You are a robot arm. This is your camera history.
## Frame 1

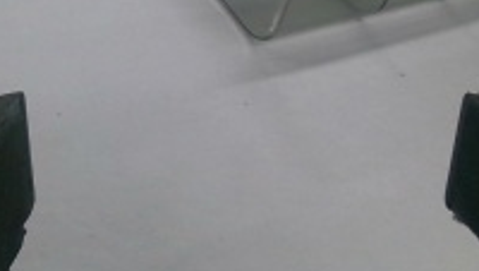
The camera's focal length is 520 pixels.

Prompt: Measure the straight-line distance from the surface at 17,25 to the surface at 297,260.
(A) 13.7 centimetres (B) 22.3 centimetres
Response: A

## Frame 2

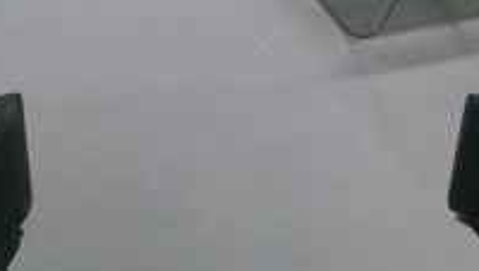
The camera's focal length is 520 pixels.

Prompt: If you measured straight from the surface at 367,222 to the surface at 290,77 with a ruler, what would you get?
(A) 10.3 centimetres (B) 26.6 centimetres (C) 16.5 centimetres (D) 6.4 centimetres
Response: D

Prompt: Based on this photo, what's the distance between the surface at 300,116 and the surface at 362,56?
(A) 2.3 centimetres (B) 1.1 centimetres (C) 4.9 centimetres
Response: C

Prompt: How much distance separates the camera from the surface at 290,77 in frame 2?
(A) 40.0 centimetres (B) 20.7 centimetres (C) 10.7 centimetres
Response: B

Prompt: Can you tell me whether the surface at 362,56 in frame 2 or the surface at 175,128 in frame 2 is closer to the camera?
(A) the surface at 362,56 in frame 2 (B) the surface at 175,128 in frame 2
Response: B

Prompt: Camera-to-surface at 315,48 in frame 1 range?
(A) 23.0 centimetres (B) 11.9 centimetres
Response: A

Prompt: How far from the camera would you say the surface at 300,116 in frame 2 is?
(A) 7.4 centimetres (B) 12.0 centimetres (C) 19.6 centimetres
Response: C

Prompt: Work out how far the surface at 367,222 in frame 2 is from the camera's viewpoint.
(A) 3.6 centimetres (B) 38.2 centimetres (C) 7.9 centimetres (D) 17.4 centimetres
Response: D

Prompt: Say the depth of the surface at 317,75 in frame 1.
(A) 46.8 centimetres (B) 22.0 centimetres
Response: B

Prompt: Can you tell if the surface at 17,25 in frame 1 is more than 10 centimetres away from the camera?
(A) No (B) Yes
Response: B

